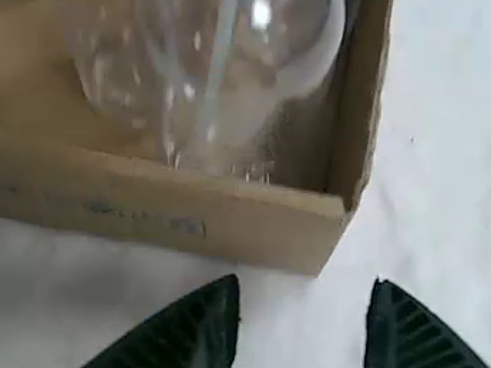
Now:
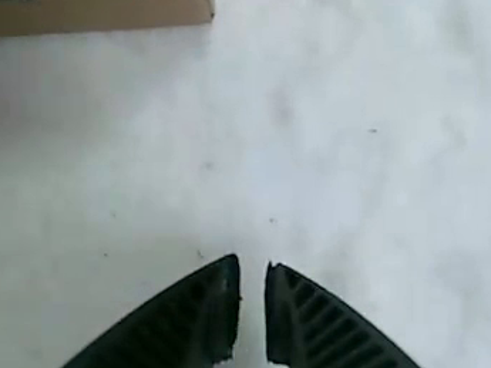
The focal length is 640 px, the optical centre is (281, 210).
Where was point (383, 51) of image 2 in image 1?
hidden
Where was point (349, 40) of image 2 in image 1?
hidden
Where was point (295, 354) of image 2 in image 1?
on the gripper
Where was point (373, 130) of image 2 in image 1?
out of view
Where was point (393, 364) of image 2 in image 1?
on the gripper
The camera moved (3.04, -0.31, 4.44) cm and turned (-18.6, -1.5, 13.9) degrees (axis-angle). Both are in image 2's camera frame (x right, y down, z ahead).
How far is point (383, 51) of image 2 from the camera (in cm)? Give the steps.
Same point in image 1: hidden, so can't triangulate
Estimated depth: about 15.6 cm
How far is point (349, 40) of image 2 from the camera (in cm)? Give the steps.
Same point in image 1: hidden, so can't triangulate
Estimated depth: about 15.7 cm
